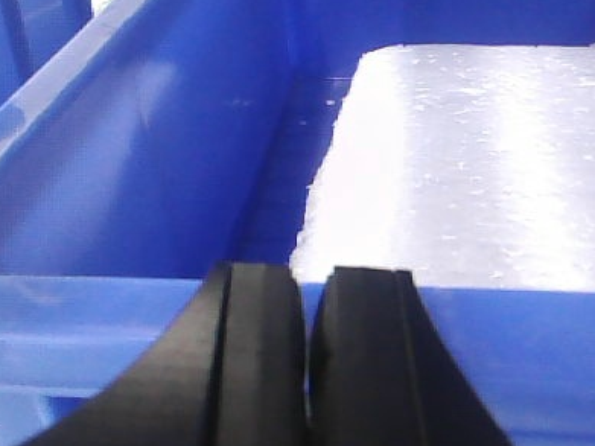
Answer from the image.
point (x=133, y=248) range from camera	27cm
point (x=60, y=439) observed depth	7cm
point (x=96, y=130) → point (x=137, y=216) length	5cm
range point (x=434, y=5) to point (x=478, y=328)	48cm
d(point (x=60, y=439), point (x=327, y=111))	47cm
